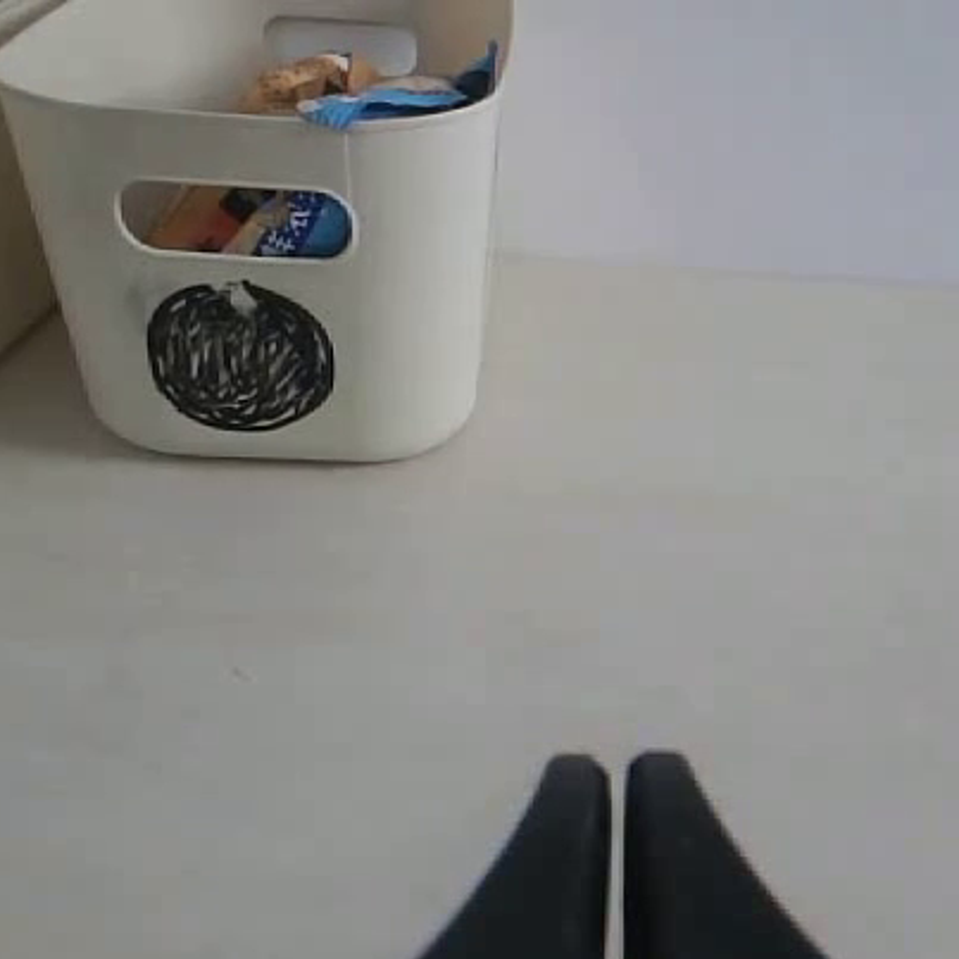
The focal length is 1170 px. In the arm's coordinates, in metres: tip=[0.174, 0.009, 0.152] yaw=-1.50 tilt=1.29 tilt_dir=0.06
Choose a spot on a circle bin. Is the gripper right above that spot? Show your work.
Circle bin: pixel (360, 370)
Spot straight below the gripper: below the image
Gap right in the image ≈ -0.094 m
Gap up in the image ≈ 0.315 m
Image right, in the arm's axes = (cos(yaw), sin(yaw)) = (cos(-1.50), sin(-1.50)) = (0.071, -0.997)
Image up, in the arm's axes = (-sin(yaw), cos(yaw)) = (0.997, 0.071)
Move = gap right * image right + gap up * image up = -0.094 * (0.071, -0.997) + 0.315 * (0.997, 0.071) = (0.307, 0.116) m
Target = tip + move = (0.174, 0.009) + (0.307, 0.116) = (0.481, 0.125) m
Length of the move = sqrt(0.307^2 + 0.116^2) = 0.328 m
Lined up (within 0.02 m)? 0.328 >= 0.02, so no
